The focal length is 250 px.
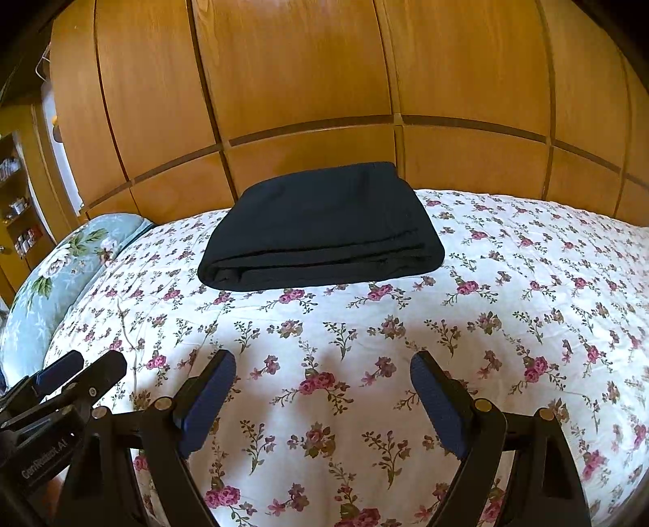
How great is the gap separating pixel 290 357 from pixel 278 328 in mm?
42

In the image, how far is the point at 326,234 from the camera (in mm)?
272

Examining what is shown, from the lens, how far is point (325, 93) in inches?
15.08

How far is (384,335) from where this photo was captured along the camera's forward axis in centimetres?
22.0

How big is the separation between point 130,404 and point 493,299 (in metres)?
0.40

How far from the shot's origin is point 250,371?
0.696ft

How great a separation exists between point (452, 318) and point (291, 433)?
6.98 inches

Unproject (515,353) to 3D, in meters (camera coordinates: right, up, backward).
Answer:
(0.172, -0.064, -0.167)

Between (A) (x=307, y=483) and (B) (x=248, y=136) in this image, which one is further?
(B) (x=248, y=136)

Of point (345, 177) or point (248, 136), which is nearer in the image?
point (345, 177)

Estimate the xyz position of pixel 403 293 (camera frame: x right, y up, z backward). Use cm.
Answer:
(8.4, -1.2, -25.4)

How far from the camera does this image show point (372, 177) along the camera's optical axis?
1.115 ft

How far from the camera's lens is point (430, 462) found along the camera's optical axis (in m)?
0.12

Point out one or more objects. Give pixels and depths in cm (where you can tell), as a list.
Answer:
- green floral pillow (57,268)
- wooden wardrobe wall (325,81): 36.5 cm
- floral bedspread (507,324): 19.1 cm

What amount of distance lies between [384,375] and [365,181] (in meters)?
0.27

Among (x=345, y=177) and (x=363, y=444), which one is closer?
(x=363, y=444)

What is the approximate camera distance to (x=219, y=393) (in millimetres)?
91

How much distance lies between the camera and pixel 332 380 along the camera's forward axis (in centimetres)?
19.3
